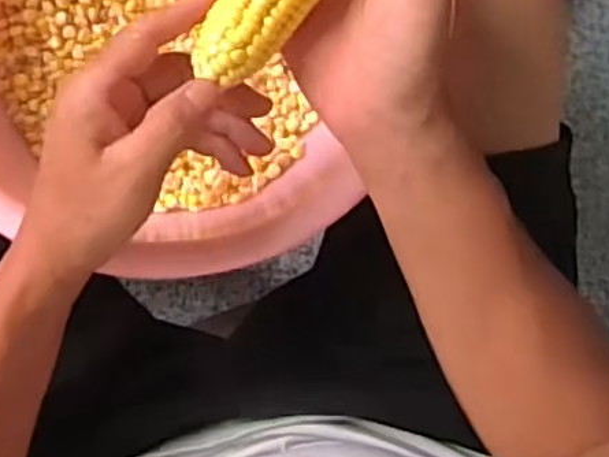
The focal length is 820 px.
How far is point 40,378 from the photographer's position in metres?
0.42

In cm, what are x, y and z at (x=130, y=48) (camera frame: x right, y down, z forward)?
(-8.1, -8.3, 36.6)

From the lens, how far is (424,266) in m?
0.43

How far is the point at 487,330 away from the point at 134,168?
19.8 cm

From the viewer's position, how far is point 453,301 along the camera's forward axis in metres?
0.43

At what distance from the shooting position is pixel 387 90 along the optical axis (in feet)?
1.23

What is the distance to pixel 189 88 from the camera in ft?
1.22

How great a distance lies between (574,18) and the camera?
987 millimetres

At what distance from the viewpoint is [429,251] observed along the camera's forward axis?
425mm

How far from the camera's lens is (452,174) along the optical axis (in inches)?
15.70

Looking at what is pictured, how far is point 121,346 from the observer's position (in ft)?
1.83

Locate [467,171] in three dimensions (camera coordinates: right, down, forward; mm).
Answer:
(76, -28, 401)

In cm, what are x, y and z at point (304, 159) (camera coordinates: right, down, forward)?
(-0.2, -4.6, 52.9)
